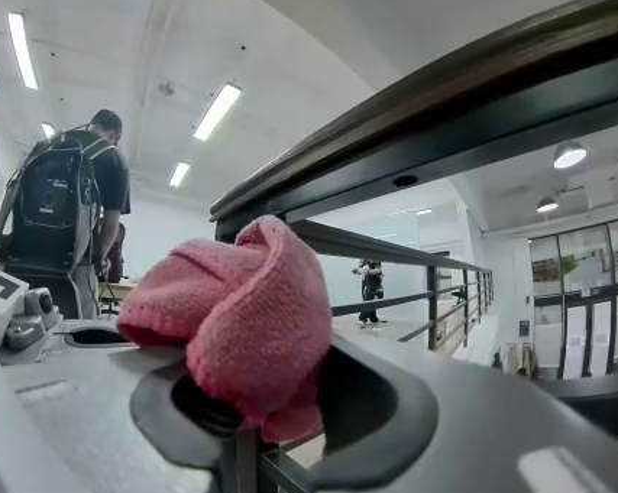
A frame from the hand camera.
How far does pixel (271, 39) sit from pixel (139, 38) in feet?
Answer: 5.3
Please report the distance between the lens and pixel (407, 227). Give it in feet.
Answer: 14.5
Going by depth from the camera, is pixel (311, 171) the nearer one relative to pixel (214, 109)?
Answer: yep
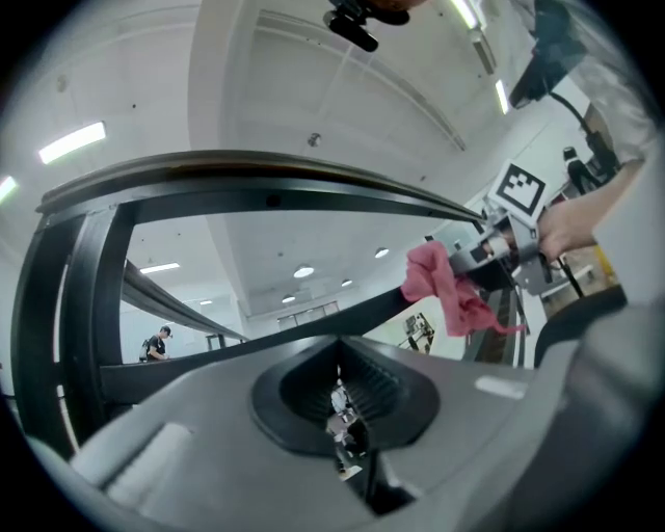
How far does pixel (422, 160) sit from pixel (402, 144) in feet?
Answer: 2.6
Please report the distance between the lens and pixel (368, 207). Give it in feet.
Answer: 1.0
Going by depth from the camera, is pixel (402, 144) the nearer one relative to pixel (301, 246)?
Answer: yep
